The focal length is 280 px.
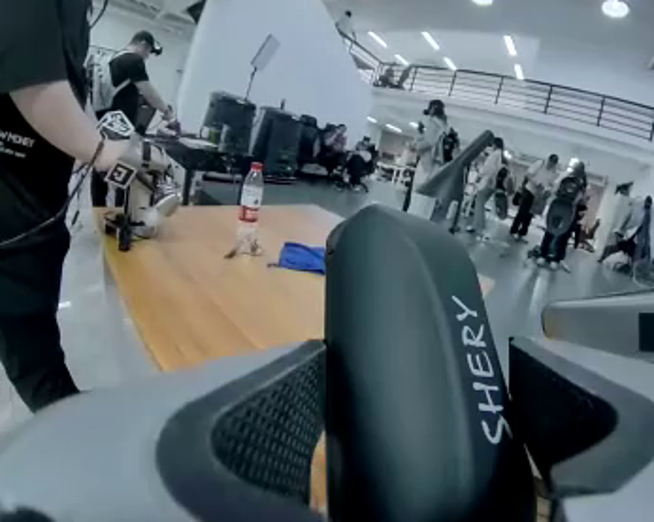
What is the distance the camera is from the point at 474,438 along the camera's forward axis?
67 mm

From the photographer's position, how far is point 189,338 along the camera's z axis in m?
0.499

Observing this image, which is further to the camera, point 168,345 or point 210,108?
point 210,108

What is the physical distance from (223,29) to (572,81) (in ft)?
21.977

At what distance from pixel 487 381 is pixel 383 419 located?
0.105ft

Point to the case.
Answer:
(413, 424)

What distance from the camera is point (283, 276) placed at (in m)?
0.770

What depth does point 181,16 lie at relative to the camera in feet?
12.716

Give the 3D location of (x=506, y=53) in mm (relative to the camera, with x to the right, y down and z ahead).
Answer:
(3760, -4613, 4390)

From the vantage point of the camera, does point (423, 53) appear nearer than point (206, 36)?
No

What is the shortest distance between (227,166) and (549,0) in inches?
237.28

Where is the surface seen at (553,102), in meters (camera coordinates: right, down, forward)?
(4.765, -3.377, 4.221)

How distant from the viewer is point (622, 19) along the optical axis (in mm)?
2058

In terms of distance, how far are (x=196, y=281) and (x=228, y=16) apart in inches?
148.85

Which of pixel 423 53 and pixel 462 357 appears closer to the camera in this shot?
pixel 462 357

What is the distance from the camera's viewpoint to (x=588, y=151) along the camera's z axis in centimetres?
410.2

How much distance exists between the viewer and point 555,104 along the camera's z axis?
420.9 cm

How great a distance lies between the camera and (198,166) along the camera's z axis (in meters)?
1.941
